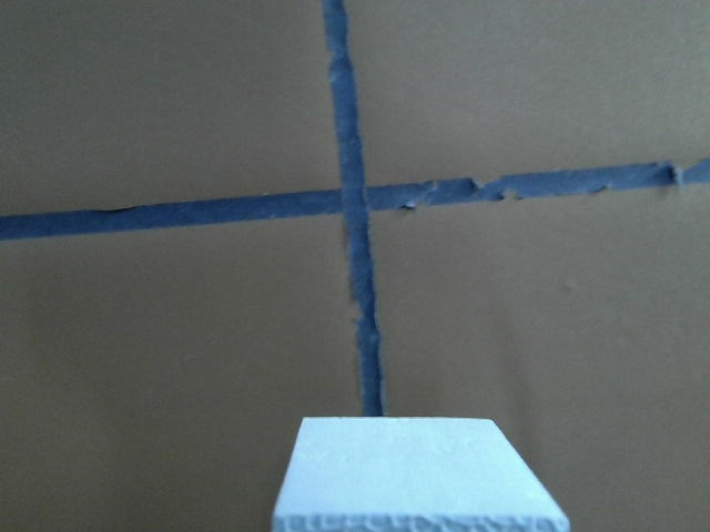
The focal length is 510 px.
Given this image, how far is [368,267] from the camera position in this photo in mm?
204

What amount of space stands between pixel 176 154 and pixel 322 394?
4.44 inches

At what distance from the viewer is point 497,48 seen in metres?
0.209

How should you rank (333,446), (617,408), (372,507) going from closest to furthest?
1. (372,507)
2. (333,446)
3. (617,408)

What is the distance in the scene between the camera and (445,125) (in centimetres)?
20.7

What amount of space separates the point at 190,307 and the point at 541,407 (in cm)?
14.4

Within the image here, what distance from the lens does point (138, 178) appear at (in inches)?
8.19

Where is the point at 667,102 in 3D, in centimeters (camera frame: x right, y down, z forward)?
(12.5, -6.5, 20.6)

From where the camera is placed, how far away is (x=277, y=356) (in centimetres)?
20.3

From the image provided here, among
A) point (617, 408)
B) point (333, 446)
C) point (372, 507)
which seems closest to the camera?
point (372, 507)

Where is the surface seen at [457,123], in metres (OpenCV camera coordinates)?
(0.041, -0.057, 0.207)

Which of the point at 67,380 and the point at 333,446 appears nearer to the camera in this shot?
the point at 333,446

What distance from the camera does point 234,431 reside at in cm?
20.1

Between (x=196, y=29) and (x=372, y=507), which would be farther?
(x=196, y=29)

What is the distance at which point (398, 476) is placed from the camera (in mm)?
109

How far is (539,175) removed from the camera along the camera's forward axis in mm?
205

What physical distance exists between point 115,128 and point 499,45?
0.525 feet

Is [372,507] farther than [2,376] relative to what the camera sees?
No

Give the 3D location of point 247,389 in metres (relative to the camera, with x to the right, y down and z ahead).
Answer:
(-0.043, 0.049, 0.202)

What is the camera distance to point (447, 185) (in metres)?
0.206

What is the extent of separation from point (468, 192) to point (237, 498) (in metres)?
0.151

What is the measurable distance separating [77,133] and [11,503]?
0.493 feet

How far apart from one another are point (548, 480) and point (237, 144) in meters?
0.181
